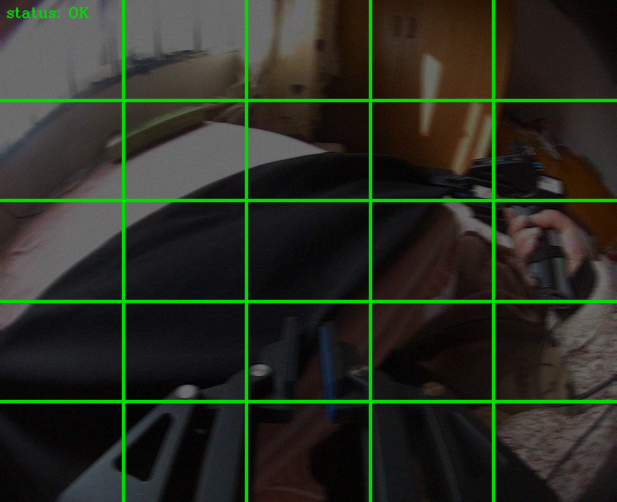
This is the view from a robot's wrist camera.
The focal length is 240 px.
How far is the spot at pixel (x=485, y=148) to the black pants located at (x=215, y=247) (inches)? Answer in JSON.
{"estimate_in": 37}

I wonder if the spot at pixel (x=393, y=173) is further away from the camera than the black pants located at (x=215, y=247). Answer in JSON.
{"estimate": true}

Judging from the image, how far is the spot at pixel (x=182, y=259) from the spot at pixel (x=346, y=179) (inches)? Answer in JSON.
{"estimate_in": 7}

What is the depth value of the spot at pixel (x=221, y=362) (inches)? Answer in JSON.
{"estimate_in": 4}

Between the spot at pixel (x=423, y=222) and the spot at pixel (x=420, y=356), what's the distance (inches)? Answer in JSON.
{"estimate_in": 13}

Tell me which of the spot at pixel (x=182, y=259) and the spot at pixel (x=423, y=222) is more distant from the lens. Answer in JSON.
{"estimate": "spot at pixel (x=423, y=222)"}

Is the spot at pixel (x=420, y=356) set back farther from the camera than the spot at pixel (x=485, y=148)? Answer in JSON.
{"estimate": false}

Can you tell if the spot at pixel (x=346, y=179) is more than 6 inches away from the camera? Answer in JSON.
{"estimate": true}

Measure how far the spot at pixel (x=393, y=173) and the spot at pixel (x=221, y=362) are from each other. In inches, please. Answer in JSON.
{"estimate_in": 11}

